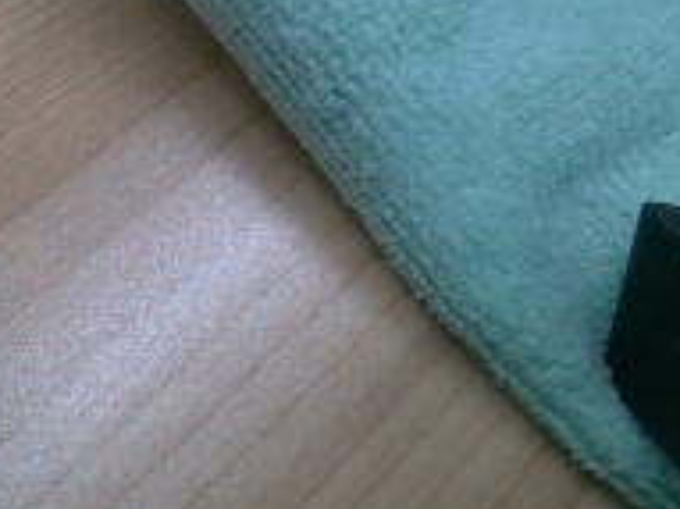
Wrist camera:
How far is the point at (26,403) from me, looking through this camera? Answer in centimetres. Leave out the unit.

9

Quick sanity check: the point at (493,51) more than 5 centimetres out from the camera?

yep

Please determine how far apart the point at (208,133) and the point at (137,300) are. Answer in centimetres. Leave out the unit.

3

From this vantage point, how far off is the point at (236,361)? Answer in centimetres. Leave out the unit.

10

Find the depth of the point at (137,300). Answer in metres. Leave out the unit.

0.10

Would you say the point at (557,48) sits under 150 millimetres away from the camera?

yep

